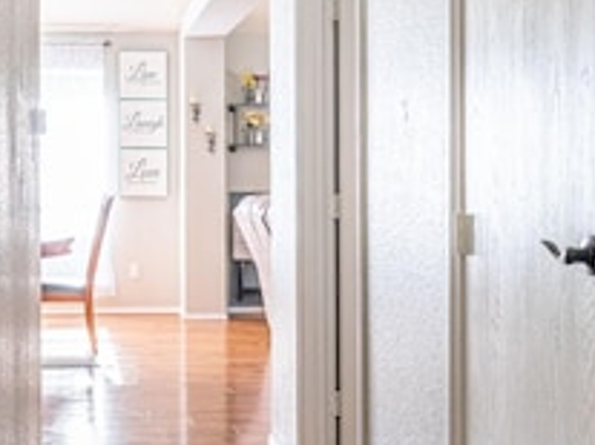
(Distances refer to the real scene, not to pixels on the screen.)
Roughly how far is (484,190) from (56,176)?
6.42m

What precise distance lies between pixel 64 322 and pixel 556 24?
6290mm

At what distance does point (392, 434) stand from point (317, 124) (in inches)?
56.9

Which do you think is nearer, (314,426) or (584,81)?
(584,81)

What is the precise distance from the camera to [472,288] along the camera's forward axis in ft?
7.20

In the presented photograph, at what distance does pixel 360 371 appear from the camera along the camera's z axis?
312 centimetres

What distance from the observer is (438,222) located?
2399 millimetres

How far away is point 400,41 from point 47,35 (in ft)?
19.4

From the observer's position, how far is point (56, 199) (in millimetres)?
8031

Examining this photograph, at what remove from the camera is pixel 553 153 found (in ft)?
5.91

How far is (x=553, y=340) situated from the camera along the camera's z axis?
5.93 ft

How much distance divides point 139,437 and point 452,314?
8.49 feet

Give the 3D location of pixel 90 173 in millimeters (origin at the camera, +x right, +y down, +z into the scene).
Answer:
(-1799, -423, 8149)

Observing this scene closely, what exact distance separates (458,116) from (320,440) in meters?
1.94

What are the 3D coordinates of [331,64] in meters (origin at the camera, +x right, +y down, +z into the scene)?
(0.12, -0.63, 3.85)

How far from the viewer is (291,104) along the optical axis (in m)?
3.88

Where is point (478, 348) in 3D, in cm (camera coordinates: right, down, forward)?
(38, 27, 216)

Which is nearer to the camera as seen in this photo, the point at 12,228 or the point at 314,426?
the point at 12,228

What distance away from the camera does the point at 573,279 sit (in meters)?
1.74

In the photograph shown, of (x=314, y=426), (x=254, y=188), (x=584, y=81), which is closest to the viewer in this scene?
(x=584, y=81)

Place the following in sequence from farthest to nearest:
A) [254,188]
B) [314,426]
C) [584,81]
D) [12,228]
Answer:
1. [254,188]
2. [314,426]
3. [12,228]
4. [584,81]

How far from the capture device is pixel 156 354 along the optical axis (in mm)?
6561
